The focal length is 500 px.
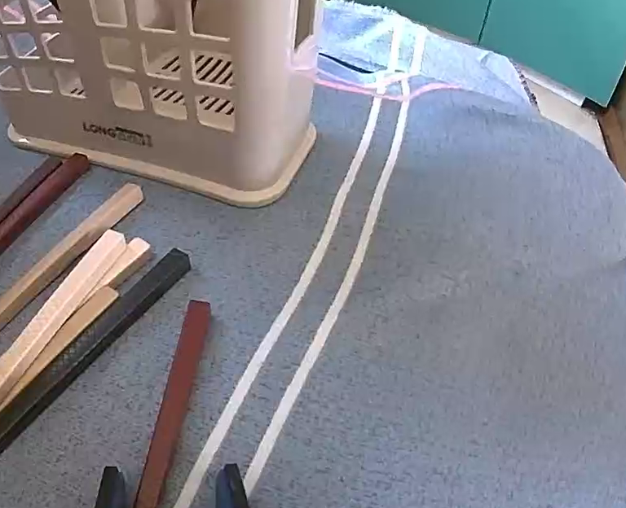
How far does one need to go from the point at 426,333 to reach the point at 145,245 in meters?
0.095

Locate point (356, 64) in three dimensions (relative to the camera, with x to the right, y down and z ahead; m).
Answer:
(0.028, -0.102, 0.257)

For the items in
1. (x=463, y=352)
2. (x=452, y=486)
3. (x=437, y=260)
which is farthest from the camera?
(x=437, y=260)

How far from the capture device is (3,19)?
0.488ft

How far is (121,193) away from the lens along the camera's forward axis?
0.175 m

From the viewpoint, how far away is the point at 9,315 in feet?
0.452

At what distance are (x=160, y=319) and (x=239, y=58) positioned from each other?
0.084 metres

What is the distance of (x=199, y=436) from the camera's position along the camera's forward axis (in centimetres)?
12.5

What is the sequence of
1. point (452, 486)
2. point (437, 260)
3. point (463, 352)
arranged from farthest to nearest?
point (437, 260) > point (463, 352) > point (452, 486)

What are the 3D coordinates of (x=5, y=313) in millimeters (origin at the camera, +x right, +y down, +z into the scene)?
(-97, 16, 137)

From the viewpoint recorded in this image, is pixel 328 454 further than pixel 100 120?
No

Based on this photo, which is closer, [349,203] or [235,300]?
[235,300]

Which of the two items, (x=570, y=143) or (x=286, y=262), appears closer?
(x=286, y=262)

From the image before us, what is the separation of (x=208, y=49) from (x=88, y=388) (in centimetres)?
10.8

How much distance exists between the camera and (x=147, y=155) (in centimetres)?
18.5

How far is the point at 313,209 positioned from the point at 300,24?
69 mm

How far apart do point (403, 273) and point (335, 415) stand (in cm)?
5.6

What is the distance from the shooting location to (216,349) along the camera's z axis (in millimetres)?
144

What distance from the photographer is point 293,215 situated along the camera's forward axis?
0.604ft

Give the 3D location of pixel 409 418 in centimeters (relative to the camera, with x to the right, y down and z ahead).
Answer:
(2.9, 4.5, 13.6)

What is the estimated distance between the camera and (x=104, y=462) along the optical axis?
0.379ft

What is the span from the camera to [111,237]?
0.153 metres

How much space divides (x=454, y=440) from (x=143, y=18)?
6.10 inches
